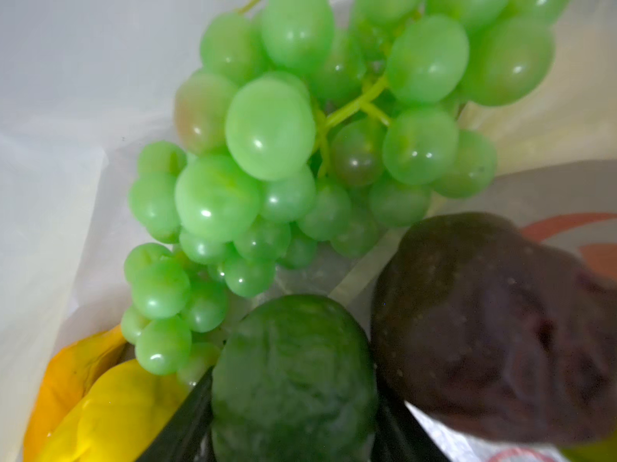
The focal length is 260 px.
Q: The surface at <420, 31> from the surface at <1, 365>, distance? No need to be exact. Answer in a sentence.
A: The real-world distance between the surface at <420, 31> and the surface at <1, 365> is approximately 27 centimeters.
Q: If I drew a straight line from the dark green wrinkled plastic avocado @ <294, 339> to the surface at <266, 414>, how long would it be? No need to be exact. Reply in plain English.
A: Straight-line distance, the dark green wrinkled plastic avocado @ <294, 339> to the surface at <266, 414>: 2 centimeters.
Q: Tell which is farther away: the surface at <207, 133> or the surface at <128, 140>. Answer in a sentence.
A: Seen from the camera, of the surface at <207, 133> and the surface at <128, 140> the further one is the surface at <128, 140>.
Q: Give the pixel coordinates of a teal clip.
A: I can't find the teal clip in this picture.
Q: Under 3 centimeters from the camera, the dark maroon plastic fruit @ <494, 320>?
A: no
